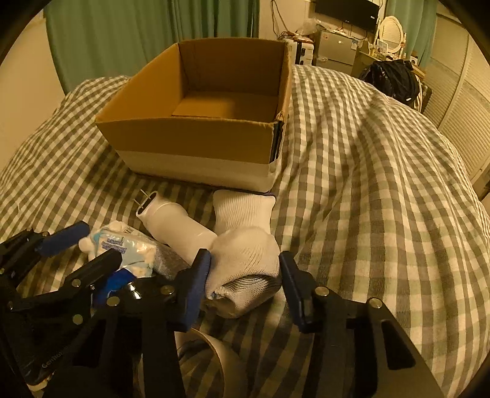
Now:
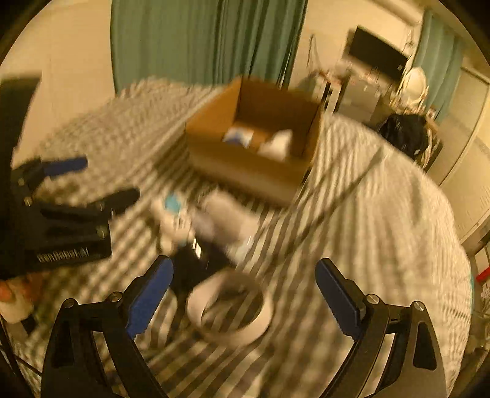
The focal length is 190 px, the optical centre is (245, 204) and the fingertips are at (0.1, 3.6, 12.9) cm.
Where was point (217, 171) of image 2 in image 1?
[156, 167]
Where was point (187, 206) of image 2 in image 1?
[127, 228]
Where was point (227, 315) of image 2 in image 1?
[191, 381]
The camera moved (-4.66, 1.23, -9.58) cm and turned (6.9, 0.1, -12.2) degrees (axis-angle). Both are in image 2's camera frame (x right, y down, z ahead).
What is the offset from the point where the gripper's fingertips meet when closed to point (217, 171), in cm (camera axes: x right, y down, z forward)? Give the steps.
Match in image 1: (156, 167)
Lens distortion: too large to triangulate
Depth by eye ≈ 28.1 cm
Right of the camera = (x - centre x) · depth / focal length = (217 - 245) · 28.1 / 190 = -4.1 cm
Down from the camera = (y - centre y) · depth / focal length = (171 - 204) · 28.1 / 190 = -4.9 cm
From the fingertips = (right, down, depth) - fingertips = (-4.1, -4.9, 28.1) - (0.1, 3.6, 12.9) = (-4.2, -8.5, 15.2) cm
Would closing now pinch that exact spot? no
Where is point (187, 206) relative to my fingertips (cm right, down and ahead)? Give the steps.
Match in image 1: (127, 228)
Lens distortion: too large to triangulate
Depth by eye ≈ 27.4 cm
Right of the camera ≈ -8.6 cm
Down from the camera ≈ 0.2 cm
From the fingertips = (right, down, depth) - fingertips = (-8.6, 0.2, 27.4) - (0.1, 3.6, 12.9) = (-8.7, -3.4, 14.5) cm
Would closing now pinch that exact spot? no
